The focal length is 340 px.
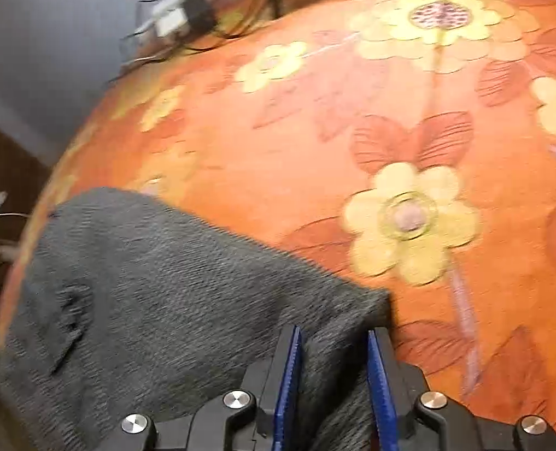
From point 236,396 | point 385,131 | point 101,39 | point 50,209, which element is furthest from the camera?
point 101,39

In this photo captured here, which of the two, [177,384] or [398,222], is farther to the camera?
[398,222]

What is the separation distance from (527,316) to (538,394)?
1.35 inches

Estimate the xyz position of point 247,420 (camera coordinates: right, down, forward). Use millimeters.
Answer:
(-8, 45, 70)

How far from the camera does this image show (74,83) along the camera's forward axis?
878 millimetres

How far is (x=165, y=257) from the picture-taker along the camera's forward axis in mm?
155

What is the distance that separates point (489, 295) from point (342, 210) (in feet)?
0.28

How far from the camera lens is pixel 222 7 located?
453 millimetres

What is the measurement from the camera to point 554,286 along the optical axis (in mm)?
107

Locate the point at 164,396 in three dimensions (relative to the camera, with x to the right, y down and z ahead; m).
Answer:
(-0.047, 0.065, 0.114)

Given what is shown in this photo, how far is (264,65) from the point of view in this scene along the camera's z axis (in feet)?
0.94

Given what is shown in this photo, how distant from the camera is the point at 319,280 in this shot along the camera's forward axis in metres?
0.13

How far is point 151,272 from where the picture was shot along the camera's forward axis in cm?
15.2

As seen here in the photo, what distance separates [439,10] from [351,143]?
174 mm

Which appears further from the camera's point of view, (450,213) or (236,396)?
(450,213)

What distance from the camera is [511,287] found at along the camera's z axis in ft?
0.38

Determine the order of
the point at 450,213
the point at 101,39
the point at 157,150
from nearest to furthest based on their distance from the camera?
the point at 450,213 → the point at 157,150 → the point at 101,39

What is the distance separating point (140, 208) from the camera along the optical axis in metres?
0.20

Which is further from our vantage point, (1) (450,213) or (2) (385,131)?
(2) (385,131)

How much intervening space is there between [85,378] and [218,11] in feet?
1.71

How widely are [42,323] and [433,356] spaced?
0.23m

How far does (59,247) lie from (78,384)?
0.10m

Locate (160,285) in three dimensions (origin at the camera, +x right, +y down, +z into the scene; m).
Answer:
(-0.054, 0.026, 0.145)
